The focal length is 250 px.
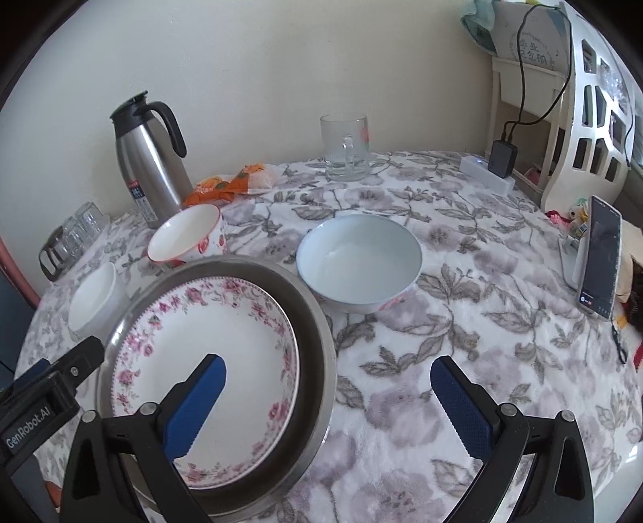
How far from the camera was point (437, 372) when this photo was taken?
0.097m

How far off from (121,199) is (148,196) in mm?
310

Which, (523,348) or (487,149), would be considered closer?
(523,348)

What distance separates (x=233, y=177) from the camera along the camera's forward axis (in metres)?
0.422

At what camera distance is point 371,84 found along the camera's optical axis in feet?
1.316

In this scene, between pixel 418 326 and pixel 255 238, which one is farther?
pixel 255 238

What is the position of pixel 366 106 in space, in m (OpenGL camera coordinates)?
(0.091, 0.393, -0.442)

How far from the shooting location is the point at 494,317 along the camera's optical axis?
0.689ft

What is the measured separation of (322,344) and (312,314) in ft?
0.084

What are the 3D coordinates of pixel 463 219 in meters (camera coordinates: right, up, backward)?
(0.199, 0.094, -0.311)

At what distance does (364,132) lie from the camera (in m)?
0.349

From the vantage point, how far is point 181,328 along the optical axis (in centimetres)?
20.8

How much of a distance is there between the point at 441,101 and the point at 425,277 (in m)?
0.489

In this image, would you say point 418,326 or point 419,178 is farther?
point 419,178

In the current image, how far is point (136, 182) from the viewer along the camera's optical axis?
12.91 inches

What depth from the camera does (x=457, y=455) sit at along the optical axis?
13.7cm

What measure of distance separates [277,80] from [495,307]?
0.556m

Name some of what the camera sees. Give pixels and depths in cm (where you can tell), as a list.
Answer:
- pan (318, 362): 15.1 cm
- phone (601, 258)
- pale blue bowl (360, 262): 24.7 cm
- charger (502, 159): 31.4 cm
- plate (209, 342): 20.2 cm
- glass mug (346, 147)
